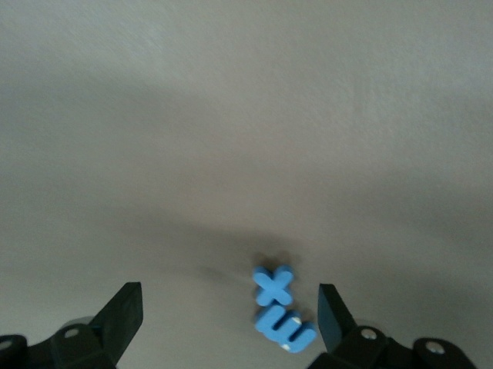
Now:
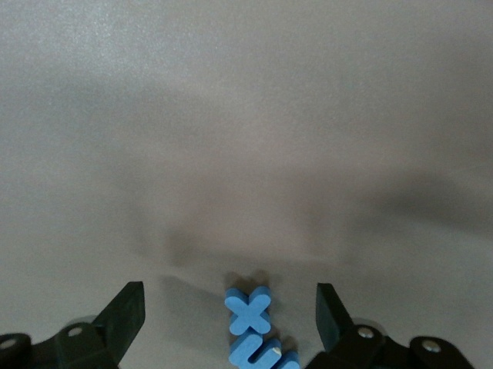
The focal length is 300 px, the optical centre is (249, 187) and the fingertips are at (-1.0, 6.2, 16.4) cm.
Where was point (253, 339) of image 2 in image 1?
[277, 309]
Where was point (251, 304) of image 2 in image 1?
[275, 280]
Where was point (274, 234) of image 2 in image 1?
[296, 220]
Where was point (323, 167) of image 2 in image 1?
[339, 163]
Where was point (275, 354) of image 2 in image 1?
[295, 323]
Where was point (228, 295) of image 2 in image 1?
[255, 272]
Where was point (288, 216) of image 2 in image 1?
[307, 206]
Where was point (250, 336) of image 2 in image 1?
[274, 307]
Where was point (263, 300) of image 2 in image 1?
[286, 277]
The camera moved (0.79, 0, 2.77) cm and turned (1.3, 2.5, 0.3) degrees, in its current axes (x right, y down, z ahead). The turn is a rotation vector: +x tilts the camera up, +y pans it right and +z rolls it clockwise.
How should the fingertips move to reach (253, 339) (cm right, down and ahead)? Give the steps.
Same point in image 1: (277, 309)
Lens distortion: small
With the camera's turn undone = (277, 309) rotated by (-1.3, -2.5, -0.3) degrees = (265, 316)
Parallax in y = 316 − 339 = -23 px
Pixels from centre = 316 − 187 = 129 px
Depth = (focal length × move down − pixels from centre × move ahead) / parallax = (300 × 0 − 129 × 2.77) / (-23) = (0 − 357.33) / (-23) = -357.33 / (-23) = 15.5 cm
Right of the camera = (x − centre x) × depth / focal length = (253 − 249) × 15.5 / 300 = 0.2 cm
Down from the camera = (y − centre y) × depth / focal length = (339 − 187) × 15.5 / 300 = 7.9 cm
From the fingertips = (right, down, depth) − fingertips = (0.2, 7.9, 15.5) − (-1.0, 6.2, 16.4) = (1.2, 1.7, -0.9) cm
Is that point where the fingertips would close? maybe
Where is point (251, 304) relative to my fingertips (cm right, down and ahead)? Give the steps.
Same point in image 1: (275, 280)
Lens distortion: small
With the camera's turn undone = (275, 280) rotated by (-1.3, -2.5, -0.3) degrees = (263, 287)
Parallax in y = 287 − 304 = -17 px
Pixels from centre = 287 − 187 = 100 px
Depth = (focal length × move down − pixels from centre × move ahead) / parallax = (300 × 0 − 100 × 2.77) / (-17) = (0 − 277) / (-17) = -277 / (-17) = 16.3 cm
Right of the camera = (x − centre x) × depth / focal length = (251 − 249) × 16.3 / 300 = 0.1 cm
Down from the camera = (y − centre y) × depth / focal length = (304 − 187) × 16.3 / 300 = 6.4 cm
From the fingertips = (right, down, depth) − fingertips = (0.1, 6.4, 16.3) − (-1.0, 6.2, 16.4) = (1.1, 0.2, -0.1) cm
Is that point where the fingertips would close? yes
